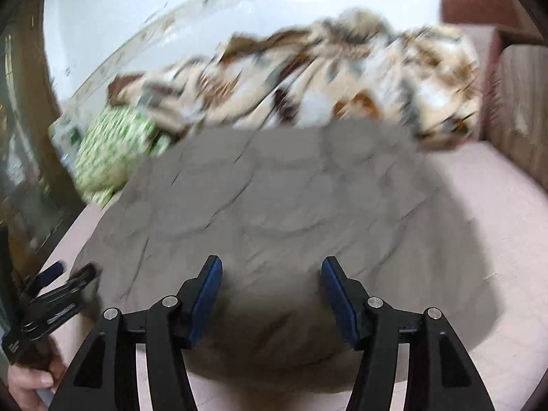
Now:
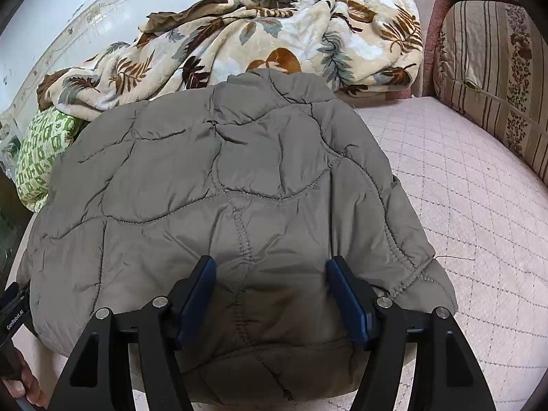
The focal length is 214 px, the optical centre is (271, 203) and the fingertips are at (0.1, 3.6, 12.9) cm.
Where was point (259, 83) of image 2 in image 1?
[362, 130]
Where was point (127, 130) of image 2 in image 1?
[239, 154]
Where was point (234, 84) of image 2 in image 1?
[340, 127]
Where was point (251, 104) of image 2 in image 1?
[359, 147]
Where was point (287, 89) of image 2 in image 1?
[384, 138]
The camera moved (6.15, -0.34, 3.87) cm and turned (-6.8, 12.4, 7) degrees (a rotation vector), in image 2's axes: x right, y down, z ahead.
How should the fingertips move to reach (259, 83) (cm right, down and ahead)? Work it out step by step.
In image 1: (362, 130)
Lens distortion: too large to triangulate
Depth ≈ 20.6 cm
Right of the camera ≈ -1.3 cm
Down from the camera ≈ -13.0 cm
From the fingertips = (right, down, depth) - fingertips = (-1.3, -13.0, 20.6) - (0.1, 3.6, 12.9) = (-1.4, -16.6, 7.7) cm
Between the fingers? no
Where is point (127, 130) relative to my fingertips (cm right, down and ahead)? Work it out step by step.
In image 1: (239, 154)
Lens distortion: too large to triangulate
Depth ≈ 18.4 cm
Right of the camera ≈ -15.7 cm
Down from the camera ≈ -7.9 cm
From the fingertips = (right, down, depth) - fingertips = (-15.7, -7.9, 18.4) - (0.1, 3.6, 12.9) = (-15.8, -11.5, 5.5) cm
Between the fingers? no
